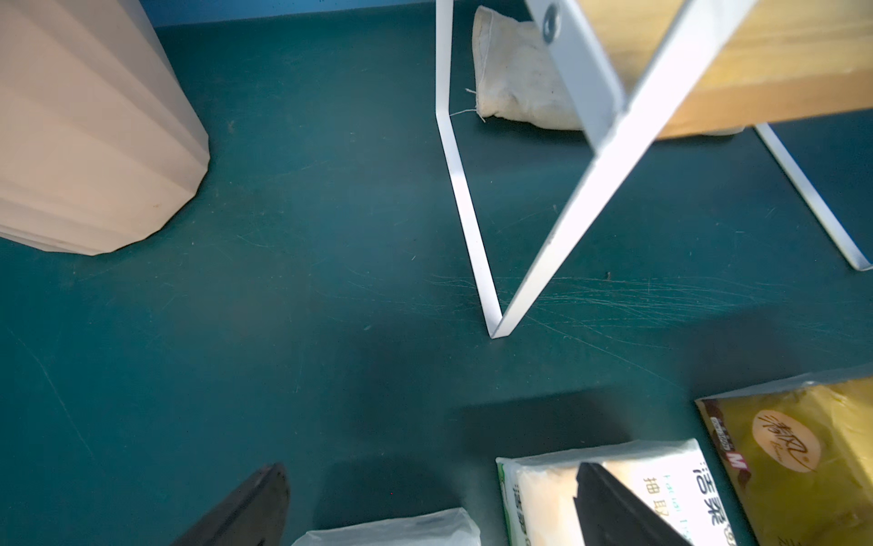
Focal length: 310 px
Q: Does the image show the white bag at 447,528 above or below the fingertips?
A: below
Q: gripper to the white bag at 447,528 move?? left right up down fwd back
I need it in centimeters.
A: right: 0.7, down: 7.8 and forward: 2.1
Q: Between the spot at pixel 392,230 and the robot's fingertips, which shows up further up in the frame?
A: the spot at pixel 392,230
